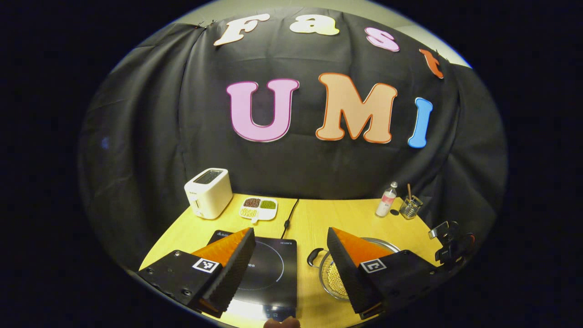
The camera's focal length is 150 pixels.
Prompt: what's the real distance the surface at (x=206, y=153) to the surface at (x=256, y=208)
A. 740 mm B. 384 mm
Response: B

Prompt: How far apart, point to point, are the surface at (x=393, y=175) and the surface at (x=318, y=94)?
A. 2010 mm B. 1074 mm C. 3764 mm D. 573 mm
Response: D

Prompt: Who is nearer to the camera, the surface at (x=252, y=146) or the surface at (x=318, y=94)?
A. the surface at (x=318, y=94) B. the surface at (x=252, y=146)
Response: A

